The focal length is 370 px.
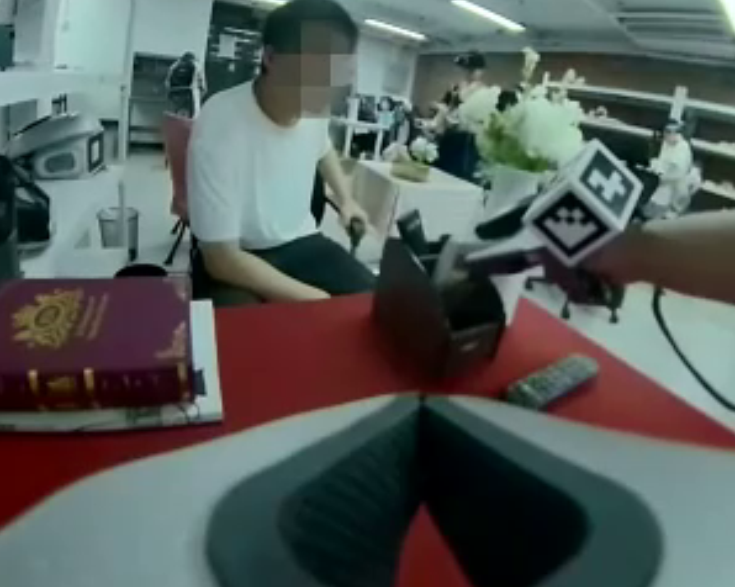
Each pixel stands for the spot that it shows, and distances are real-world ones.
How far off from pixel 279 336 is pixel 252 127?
612 mm

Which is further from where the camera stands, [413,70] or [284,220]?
[413,70]

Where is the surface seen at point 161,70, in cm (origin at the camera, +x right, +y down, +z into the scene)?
(-284.9, -281.5, 410.3)

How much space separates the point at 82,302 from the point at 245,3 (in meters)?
6.070

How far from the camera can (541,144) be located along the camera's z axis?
37.7 cm

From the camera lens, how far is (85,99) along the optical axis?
368.4 cm

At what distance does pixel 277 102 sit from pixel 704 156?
14.649ft

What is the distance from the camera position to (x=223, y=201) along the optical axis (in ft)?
2.717

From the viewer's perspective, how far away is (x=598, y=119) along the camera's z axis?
11.882 feet

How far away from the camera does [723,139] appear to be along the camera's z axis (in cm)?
267.1

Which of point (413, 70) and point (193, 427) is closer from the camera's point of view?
point (193, 427)

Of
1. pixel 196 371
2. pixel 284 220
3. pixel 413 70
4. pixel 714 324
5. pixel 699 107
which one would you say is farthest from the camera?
pixel 413 70

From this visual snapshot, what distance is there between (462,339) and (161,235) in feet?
8.531

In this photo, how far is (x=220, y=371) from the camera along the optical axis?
0.396 metres

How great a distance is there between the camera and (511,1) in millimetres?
3610

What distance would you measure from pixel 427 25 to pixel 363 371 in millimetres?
5873

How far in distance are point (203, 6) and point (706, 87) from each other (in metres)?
6.467

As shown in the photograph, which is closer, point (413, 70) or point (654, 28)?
point (654, 28)

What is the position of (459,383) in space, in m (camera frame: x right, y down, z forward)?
(0.105, 0.107, 0.430)

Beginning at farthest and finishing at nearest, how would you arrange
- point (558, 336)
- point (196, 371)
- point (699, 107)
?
point (699, 107) → point (558, 336) → point (196, 371)

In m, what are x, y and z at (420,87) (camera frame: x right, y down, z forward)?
(0.759, -3.064, 4.941)

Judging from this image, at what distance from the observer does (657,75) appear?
318.0cm

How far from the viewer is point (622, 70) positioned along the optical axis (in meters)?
3.510
